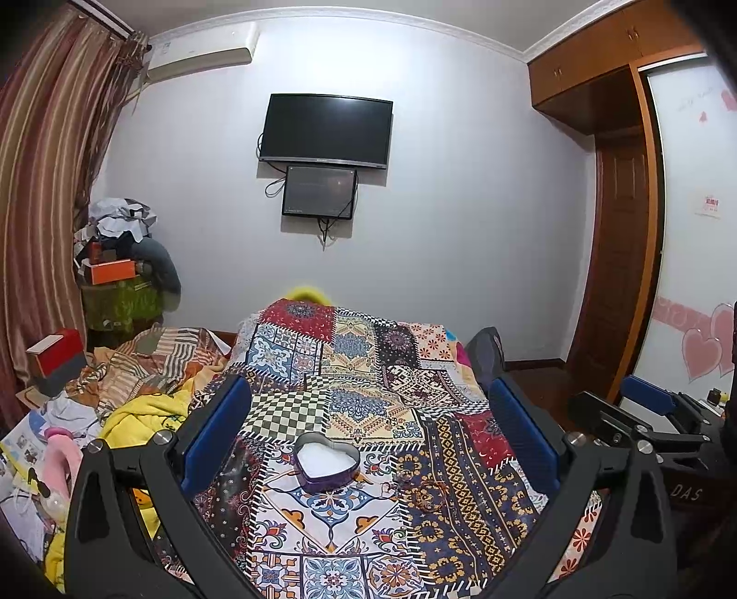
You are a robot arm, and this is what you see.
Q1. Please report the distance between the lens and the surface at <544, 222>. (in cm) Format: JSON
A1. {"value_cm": 168.2}

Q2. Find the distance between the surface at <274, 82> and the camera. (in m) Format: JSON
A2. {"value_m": 1.287}

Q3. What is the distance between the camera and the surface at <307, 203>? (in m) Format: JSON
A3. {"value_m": 1.438}

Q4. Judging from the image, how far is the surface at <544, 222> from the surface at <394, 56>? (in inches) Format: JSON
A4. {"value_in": 59.7}

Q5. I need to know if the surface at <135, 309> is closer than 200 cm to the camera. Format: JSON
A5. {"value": true}

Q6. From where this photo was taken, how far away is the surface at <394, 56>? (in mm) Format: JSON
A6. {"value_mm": 1313}

